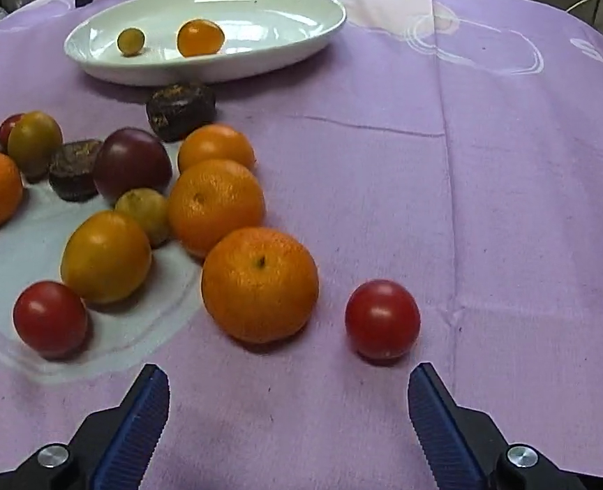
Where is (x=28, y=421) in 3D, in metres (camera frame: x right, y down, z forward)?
(-0.106, 0.068, 0.133)

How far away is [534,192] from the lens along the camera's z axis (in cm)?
23.2

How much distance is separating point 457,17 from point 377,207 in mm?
358

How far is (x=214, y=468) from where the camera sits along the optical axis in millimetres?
130

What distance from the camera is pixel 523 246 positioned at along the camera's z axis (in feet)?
0.661

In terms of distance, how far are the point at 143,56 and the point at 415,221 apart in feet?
0.944

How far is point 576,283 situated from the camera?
0.603 ft

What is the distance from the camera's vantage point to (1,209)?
19.6 centimetres

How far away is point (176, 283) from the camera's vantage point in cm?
18.4

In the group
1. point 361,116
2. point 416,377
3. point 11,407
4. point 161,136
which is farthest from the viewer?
point 361,116

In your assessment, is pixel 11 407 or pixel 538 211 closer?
pixel 11 407

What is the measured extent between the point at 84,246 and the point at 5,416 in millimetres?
79

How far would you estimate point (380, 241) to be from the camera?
0.668ft

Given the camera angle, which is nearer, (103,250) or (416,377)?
(416,377)

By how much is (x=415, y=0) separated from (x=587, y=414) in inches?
19.52

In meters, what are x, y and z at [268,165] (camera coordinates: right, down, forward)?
(-0.019, -0.045, 0.241)

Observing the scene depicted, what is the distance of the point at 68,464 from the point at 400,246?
0.168 metres

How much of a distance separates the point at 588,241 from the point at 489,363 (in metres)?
0.110

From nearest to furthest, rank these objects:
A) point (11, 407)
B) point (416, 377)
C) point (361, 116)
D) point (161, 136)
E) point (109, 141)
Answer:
point (416, 377) → point (11, 407) → point (109, 141) → point (161, 136) → point (361, 116)

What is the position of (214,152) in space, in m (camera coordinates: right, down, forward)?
(-0.042, -0.045, 0.204)

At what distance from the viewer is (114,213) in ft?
0.548

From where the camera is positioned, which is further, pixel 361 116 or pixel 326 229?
pixel 361 116

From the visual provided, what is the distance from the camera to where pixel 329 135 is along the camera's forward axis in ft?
0.868
